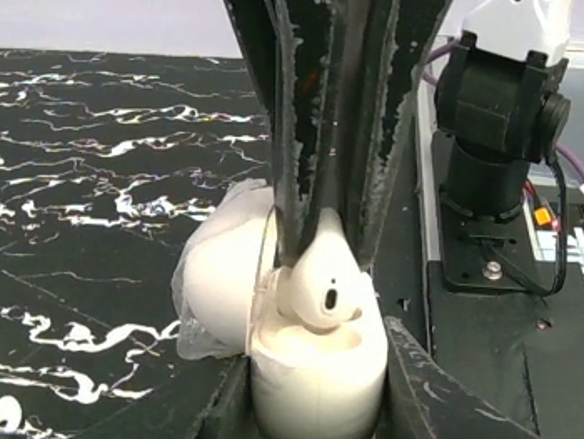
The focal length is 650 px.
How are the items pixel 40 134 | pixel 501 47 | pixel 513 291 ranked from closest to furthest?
pixel 501 47, pixel 513 291, pixel 40 134

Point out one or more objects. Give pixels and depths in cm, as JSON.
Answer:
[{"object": "earbud", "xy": [324, 286], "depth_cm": 10.9}, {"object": "charging case", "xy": [319, 373], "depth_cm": 10.3}]

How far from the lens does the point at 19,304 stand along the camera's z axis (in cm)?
47.0

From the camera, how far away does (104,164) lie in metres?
0.595

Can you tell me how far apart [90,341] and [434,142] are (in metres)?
0.342

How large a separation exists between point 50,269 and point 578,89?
1.819 ft

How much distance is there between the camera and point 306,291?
10.9cm

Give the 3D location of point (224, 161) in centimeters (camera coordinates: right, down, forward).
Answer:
(-6.1, -5.2, 59.6)

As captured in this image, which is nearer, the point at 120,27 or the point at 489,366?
the point at 489,366

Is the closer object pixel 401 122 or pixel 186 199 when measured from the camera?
pixel 401 122

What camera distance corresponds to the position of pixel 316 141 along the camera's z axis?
4.07 inches

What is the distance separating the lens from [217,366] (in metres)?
0.109

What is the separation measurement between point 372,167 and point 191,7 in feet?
2.378

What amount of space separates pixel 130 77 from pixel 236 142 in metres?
0.170

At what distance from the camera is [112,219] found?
538 millimetres

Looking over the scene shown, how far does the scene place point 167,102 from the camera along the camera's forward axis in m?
0.672

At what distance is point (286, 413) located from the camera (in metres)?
0.105

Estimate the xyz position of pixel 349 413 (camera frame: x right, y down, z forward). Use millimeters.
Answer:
(9, 32, 105)
